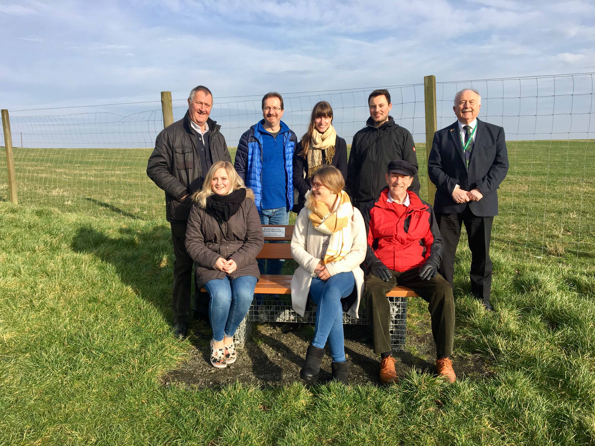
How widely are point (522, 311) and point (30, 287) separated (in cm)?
517

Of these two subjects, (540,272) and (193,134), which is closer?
(193,134)

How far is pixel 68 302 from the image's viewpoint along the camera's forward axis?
14.4ft

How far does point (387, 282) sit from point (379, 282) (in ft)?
0.28

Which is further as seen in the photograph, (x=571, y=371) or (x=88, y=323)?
(x=88, y=323)

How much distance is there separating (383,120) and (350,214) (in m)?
1.33

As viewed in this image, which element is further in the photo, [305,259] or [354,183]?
[354,183]

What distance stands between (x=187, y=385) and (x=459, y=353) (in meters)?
2.31

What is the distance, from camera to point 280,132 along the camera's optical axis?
461 centimetres

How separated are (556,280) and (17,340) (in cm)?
547

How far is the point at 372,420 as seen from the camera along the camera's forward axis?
2730mm

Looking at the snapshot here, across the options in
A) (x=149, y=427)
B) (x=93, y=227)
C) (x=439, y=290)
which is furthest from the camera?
(x=93, y=227)

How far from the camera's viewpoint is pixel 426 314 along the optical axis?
461 centimetres

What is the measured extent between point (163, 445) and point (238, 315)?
1234 mm

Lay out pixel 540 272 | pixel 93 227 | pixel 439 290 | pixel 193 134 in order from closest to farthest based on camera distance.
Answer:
pixel 439 290 → pixel 193 134 → pixel 540 272 → pixel 93 227

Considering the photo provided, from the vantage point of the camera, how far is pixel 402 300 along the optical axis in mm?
3822

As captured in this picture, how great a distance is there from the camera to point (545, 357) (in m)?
3.37

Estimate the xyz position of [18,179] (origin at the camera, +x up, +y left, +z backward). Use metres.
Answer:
(1.56, 10.00, -15.27)

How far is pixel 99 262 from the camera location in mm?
5512

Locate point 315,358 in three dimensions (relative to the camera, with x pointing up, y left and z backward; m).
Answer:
(-1.02, -0.14, -3.20)

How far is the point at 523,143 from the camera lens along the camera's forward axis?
40312 millimetres

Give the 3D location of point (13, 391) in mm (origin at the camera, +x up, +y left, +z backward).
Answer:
(-1186, 2000, -3002)

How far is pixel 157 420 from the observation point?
279 cm
